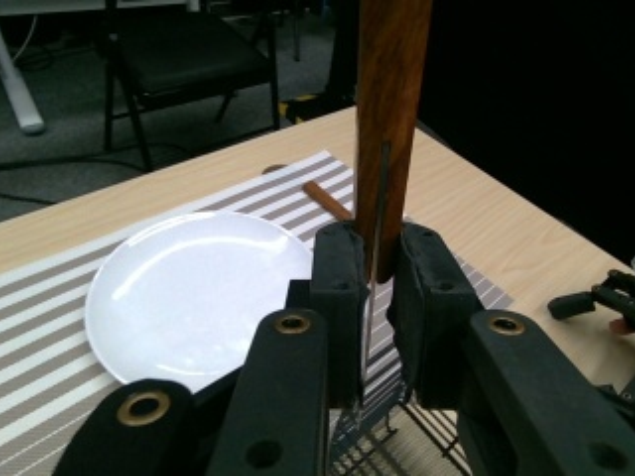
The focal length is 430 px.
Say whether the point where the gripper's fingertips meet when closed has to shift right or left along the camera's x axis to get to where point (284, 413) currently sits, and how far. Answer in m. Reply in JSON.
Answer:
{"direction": "left", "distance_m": 0.019}

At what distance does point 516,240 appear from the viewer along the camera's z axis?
1.612ft

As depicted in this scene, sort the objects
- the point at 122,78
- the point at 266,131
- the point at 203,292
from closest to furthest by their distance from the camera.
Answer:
the point at 203,292, the point at 122,78, the point at 266,131

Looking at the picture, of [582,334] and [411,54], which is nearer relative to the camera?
[411,54]

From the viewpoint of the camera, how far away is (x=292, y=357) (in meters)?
0.06

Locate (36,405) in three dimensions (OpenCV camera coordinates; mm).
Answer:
(-200, 120, 315)

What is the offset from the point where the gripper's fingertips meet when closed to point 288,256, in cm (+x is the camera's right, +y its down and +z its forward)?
(-4.3, 1.1, 30.9)

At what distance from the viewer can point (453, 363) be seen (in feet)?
0.26

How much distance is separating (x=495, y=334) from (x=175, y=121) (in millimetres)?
1733

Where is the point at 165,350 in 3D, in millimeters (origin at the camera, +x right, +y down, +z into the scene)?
(-120, 89, 349)

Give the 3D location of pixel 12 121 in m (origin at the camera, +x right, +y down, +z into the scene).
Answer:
(-1.070, -0.409, 1.564)

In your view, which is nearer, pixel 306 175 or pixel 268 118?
pixel 306 175

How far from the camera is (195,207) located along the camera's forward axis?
18.58 inches

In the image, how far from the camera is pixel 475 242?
1.577 ft

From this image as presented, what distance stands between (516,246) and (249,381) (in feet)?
1.60

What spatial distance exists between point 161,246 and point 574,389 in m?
0.40

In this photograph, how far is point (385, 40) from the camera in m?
0.07

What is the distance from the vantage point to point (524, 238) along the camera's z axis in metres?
0.49

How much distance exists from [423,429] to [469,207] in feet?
0.97

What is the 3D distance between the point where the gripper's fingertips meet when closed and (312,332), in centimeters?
4.8

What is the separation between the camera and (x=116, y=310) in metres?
0.36

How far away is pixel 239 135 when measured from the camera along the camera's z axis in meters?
1.63

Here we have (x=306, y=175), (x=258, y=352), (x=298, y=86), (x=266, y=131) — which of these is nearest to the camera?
(x=258, y=352)

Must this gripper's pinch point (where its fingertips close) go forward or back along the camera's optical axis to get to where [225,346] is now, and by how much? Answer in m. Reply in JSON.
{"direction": "forward", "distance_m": 0.244}

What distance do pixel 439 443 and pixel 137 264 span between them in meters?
0.30

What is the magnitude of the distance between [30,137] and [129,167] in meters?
0.38
